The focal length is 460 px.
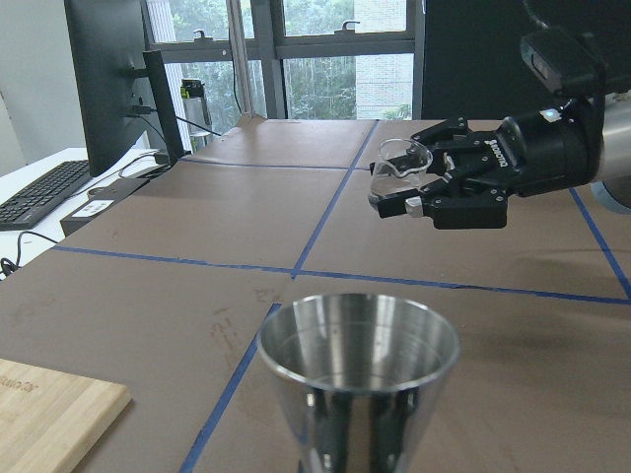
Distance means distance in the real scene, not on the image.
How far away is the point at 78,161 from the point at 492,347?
1.351 meters

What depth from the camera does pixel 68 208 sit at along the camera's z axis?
1107mm

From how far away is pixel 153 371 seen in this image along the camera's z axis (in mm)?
460

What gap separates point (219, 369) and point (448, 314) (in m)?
0.254

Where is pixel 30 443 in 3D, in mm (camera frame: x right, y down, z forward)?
(-232, 167, 370)

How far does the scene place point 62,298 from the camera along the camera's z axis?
1.926 feet

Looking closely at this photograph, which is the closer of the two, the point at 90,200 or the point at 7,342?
the point at 7,342

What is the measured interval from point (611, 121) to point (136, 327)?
0.498 meters

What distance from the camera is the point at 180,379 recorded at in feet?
1.471

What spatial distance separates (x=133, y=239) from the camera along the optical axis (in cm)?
72.2

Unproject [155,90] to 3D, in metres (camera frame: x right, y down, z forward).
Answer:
(-0.375, -0.348, 1.069)

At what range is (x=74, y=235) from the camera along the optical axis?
747 mm

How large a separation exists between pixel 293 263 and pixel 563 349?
0.336 meters

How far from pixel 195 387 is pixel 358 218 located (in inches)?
15.57

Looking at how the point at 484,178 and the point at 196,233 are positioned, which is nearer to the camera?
the point at 484,178

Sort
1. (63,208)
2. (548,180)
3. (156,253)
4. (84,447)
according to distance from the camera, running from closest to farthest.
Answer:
(548,180), (84,447), (156,253), (63,208)

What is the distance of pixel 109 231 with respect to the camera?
75.5cm

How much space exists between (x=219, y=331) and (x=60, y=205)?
825 millimetres

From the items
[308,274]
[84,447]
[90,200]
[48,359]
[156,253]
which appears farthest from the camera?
[90,200]

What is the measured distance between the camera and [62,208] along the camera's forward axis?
43.70 inches

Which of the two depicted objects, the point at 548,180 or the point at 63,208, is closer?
the point at 548,180

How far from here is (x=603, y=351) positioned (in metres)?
0.446

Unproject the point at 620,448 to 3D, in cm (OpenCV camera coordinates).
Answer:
(23.6, 16.3, 35.2)
